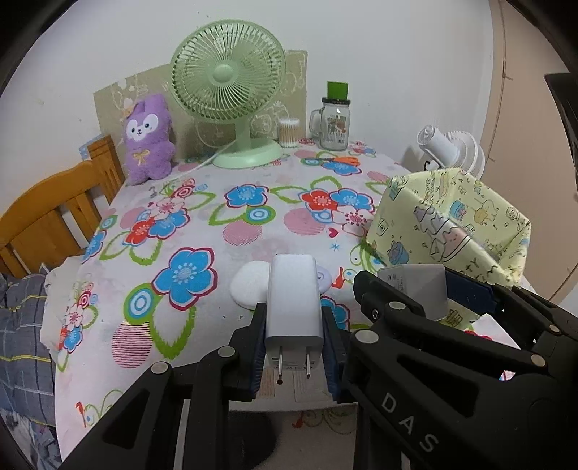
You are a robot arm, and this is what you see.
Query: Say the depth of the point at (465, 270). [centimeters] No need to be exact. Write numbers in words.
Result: Fourteen centimetres.
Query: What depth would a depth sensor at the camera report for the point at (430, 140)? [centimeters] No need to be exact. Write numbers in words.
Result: Fifty-six centimetres.
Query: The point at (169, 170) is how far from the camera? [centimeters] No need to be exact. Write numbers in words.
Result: Forty-five centimetres.
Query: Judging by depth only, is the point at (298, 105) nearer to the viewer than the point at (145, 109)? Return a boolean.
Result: False
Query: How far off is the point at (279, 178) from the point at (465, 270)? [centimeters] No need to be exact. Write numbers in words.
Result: Thirty-five centimetres.
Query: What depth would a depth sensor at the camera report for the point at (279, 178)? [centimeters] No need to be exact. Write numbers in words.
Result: Forty centimetres.
